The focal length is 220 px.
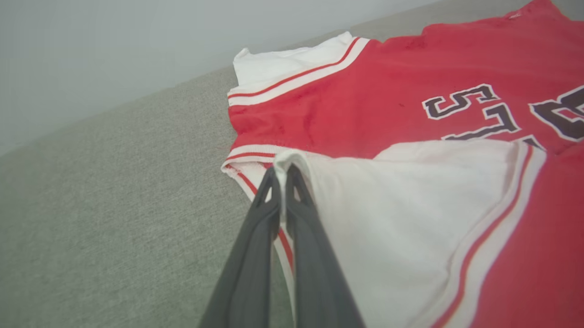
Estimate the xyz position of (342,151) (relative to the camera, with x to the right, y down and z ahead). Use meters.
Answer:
(0.038, -0.003, 0.164)

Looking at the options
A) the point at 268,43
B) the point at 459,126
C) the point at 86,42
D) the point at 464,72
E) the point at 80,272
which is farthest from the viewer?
the point at 268,43

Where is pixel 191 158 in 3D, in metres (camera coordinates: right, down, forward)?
(-0.083, 0.003, 0.184)

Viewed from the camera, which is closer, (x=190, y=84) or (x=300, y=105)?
(x=300, y=105)

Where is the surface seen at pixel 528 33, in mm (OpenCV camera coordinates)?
(268, -138, 234)

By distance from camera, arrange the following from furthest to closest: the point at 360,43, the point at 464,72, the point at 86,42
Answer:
the point at 86,42
the point at 360,43
the point at 464,72

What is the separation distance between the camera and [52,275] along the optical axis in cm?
13.5

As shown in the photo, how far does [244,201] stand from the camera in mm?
152

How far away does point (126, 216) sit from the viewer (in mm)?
157

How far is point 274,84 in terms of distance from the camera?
216 mm

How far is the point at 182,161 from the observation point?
18.4 centimetres

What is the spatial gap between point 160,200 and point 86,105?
382mm

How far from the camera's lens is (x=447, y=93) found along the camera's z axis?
193 millimetres

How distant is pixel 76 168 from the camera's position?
20.0 cm

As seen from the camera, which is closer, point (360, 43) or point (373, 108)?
point (373, 108)

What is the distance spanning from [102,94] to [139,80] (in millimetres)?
72

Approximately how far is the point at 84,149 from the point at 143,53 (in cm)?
23.3

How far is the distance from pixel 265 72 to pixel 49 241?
230 mm

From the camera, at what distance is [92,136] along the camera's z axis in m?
0.233

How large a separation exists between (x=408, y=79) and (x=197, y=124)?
0.206 metres

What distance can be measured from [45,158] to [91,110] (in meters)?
0.229

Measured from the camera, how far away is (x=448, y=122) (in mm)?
173
